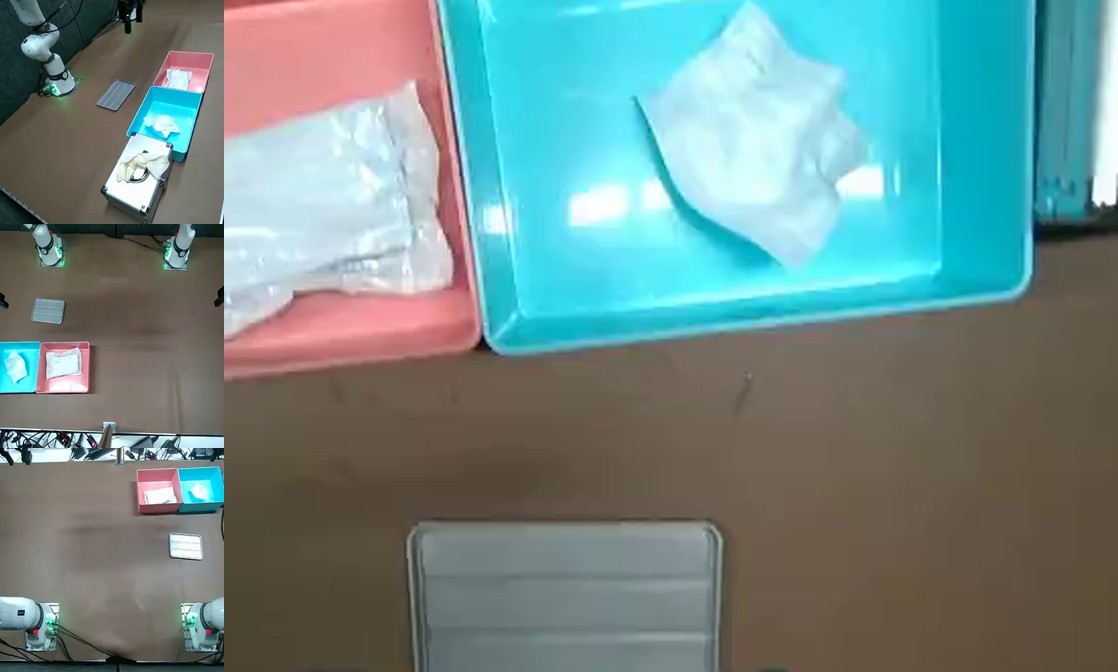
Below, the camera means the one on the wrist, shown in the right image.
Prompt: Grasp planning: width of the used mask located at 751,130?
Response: 13.4cm.

